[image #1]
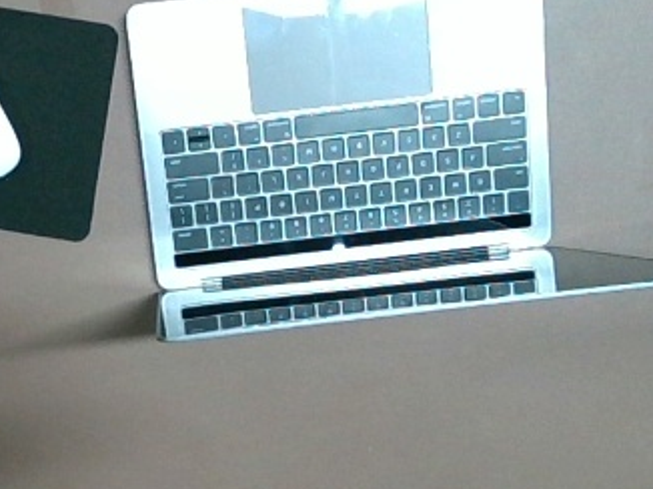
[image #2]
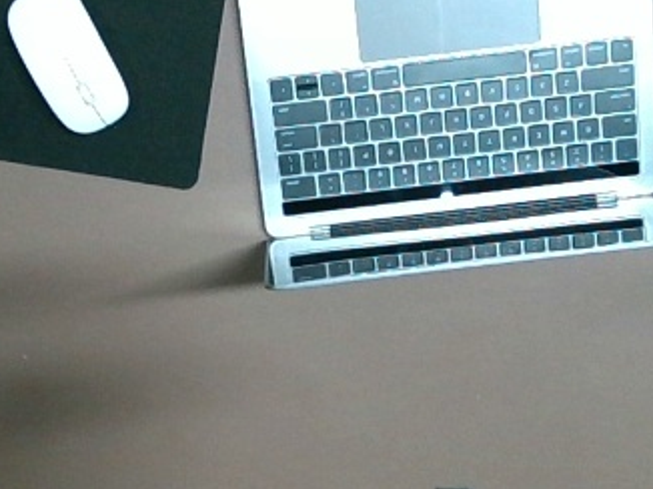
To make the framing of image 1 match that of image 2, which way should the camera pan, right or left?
Left
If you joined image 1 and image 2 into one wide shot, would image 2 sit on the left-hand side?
Yes
